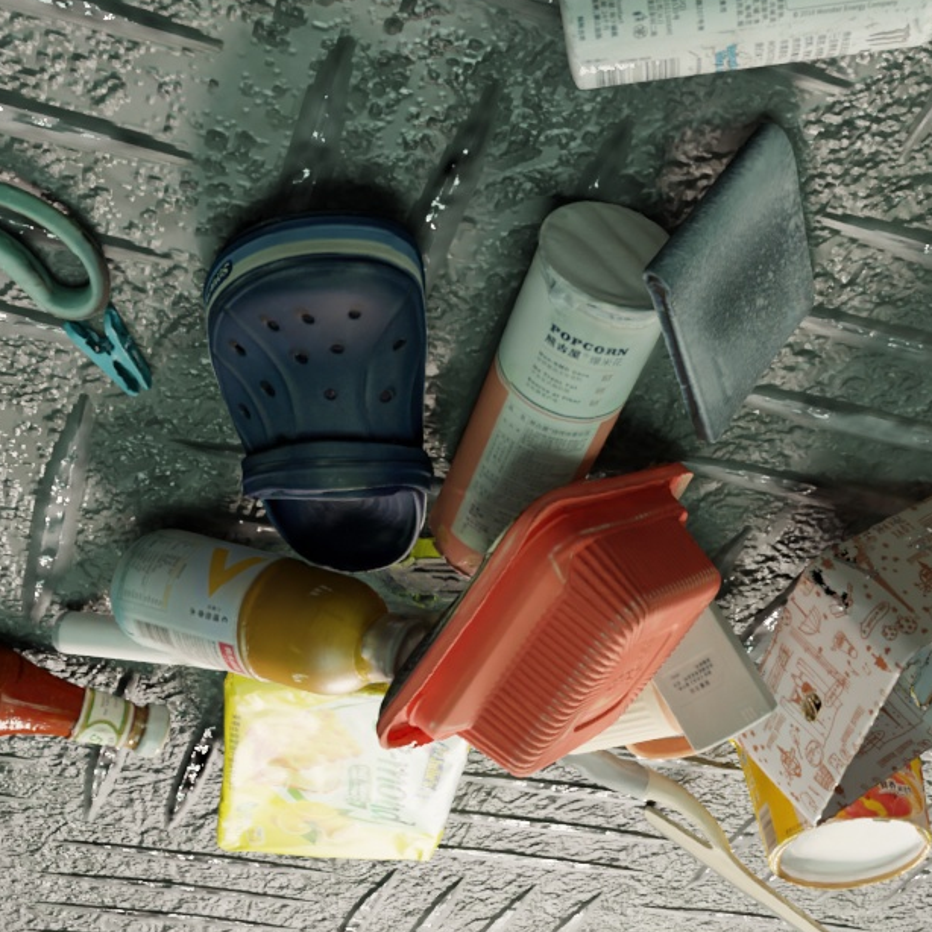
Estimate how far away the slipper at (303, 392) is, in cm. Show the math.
Edge pixels: (316, 215), (328, 569)
Real size across the line of sight ≈ 17.3 cm
Size in pixels = √((328 - 316)² + (569 - 215)²) = 354 px
Focal length ≈ 1390 px
Distance from the camera = focal length · real size / size in pixels = 1390 · 17.3 / 354 = 67.9 cm
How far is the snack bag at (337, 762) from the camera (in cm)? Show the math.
Edge pixels: (223, 768), (463, 768)
Real size across the line of sight ≈ 16.0 cm
Size in pixels = 463 - 223 = 240 px
Distance from the camera = focal length · real size / size in pixels = 1390 · 16.0 / 240 = 92.7 cm
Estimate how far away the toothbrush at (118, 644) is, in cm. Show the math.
Edge pixels: (53, 634), (375, 680)
Real size across the line of sight ≈ 19.0 cm
Size in pixels = √((375 - 53)² + (680 - 634)²) = 325 px
Distance from the camera = focal length · real size / size in pixels = 1390 · 19.0 / 325 = 81.3 cm
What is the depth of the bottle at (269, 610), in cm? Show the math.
Edge pixels: (112, 578), (413, 650)
Real size across the line of sight ≈ 16.7 cm
Size in pixels = √((413 - 112)² + (650 - 578)²) = 309 px
Distance from the camera = focal length · real size / size in pixels = 1390 · 16.7 / 309 = 75.1 cm
